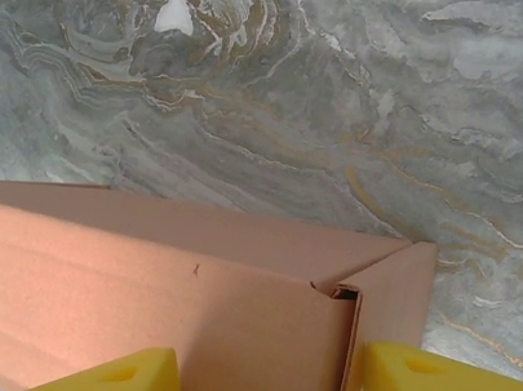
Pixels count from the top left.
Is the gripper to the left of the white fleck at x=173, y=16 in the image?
no
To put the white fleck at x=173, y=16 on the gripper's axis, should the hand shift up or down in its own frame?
up
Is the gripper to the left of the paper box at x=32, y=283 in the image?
no
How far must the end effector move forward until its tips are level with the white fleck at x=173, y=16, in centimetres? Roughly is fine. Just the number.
17
